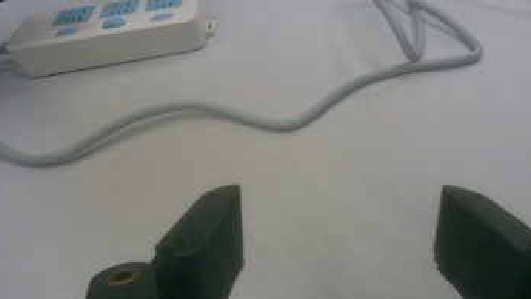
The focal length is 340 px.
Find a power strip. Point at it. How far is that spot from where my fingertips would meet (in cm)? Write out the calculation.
Where the fingertips would meet: at (336, 210), depth ≈ 11.2 cm
Power strip: at (99, 34), depth ≈ 27.7 cm
Forward = object depth - fingertip depth = 27.7 - 11.2 = 16.5 cm
Right of the fingertips ≈ -18.5 cm
Down from the fingertips ≈ -13.5 cm
Total distance = √(forward² + right² + down²) = √(16.5² + (-18.5)² + (-13.5)²) = 28.2 cm
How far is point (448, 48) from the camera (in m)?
0.280
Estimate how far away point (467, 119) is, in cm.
22.7
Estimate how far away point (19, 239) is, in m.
0.189
